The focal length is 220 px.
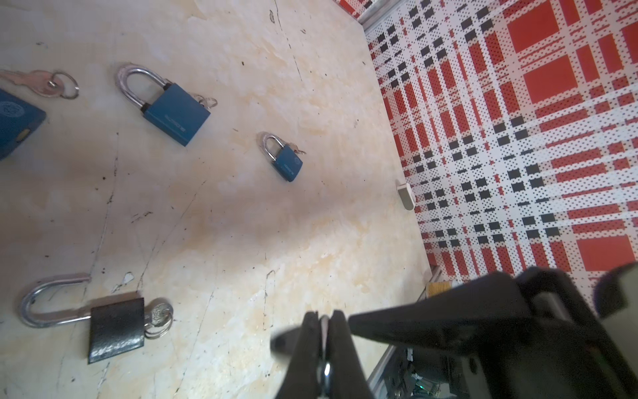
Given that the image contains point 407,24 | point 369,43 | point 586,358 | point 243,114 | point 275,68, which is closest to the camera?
point 586,358

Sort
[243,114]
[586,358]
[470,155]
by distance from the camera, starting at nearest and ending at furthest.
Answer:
[586,358], [243,114], [470,155]

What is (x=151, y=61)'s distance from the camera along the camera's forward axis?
217mm

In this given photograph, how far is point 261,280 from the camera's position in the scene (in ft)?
0.821

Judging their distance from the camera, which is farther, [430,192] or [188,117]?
[430,192]

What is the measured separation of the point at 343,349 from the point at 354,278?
1.038ft

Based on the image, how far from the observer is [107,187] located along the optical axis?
0.174 metres

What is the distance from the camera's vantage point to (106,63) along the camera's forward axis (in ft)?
0.626

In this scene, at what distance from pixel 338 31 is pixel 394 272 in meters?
0.531

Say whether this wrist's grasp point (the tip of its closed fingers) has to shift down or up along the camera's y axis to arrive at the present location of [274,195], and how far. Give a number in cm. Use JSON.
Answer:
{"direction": "up", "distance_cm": 5.3}

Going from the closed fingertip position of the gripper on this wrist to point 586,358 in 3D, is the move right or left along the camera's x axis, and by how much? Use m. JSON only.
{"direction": "right", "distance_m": 0.097}

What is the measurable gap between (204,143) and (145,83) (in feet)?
0.220

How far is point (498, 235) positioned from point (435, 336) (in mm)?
629

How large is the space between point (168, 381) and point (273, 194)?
0.614 feet

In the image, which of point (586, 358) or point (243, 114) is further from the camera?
point (243, 114)

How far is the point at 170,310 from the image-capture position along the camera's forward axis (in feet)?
0.598

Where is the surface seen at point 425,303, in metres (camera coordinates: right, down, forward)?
(0.048, 0.047, 0.106)

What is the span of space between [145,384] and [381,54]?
0.825m

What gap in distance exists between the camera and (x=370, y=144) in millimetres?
522

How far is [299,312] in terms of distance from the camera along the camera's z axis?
278 mm

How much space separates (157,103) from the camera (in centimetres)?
19.8

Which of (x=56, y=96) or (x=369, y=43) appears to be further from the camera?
(x=369, y=43)

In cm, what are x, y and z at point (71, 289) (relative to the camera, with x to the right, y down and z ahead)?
(-17.0, 5.7, 15.1)

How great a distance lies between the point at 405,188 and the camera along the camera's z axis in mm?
566

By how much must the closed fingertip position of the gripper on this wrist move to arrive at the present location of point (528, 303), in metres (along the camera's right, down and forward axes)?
(0.090, -0.008, 0.004)

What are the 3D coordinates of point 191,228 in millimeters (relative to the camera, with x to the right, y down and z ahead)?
(-125, 27, 211)

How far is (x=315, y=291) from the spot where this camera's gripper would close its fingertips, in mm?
220
